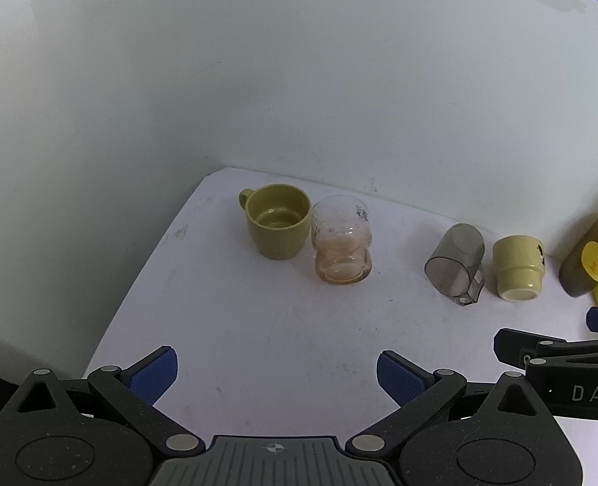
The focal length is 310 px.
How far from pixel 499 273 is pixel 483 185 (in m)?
0.149

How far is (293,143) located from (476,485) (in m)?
0.528

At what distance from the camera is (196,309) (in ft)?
1.214

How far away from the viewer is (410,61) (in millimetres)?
354

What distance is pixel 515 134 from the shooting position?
0.365m

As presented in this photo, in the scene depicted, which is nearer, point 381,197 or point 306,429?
point 306,429

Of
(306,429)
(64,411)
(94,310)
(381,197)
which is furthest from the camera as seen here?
(94,310)

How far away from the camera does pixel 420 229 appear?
493 millimetres

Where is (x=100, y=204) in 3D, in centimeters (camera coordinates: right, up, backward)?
(-54.4, 11.8, -72.8)

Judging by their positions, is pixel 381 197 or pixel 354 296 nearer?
pixel 354 296

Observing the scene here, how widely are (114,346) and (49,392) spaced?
1.068 feet

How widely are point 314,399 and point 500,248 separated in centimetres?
36.1

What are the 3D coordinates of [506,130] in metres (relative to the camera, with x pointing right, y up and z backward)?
(0.312, 0.175, -0.368)

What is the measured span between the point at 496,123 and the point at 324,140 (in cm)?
28.3

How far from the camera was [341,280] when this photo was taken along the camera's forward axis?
40.7cm

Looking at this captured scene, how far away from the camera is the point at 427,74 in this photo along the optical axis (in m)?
0.358

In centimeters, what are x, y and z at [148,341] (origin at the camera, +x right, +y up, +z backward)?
(-18.6, -11.9, -33.8)

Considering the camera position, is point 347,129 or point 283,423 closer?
point 283,423

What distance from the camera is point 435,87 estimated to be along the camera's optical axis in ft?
1.211

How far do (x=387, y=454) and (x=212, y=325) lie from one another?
1.104 feet

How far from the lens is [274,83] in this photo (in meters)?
0.439

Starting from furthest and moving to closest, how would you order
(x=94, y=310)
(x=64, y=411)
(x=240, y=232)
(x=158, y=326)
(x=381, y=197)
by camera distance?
1. (x=94, y=310)
2. (x=381, y=197)
3. (x=240, y=232)
4. (x=158, y=326)
5. (x=64, y=411)

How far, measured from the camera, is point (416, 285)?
0.422 m
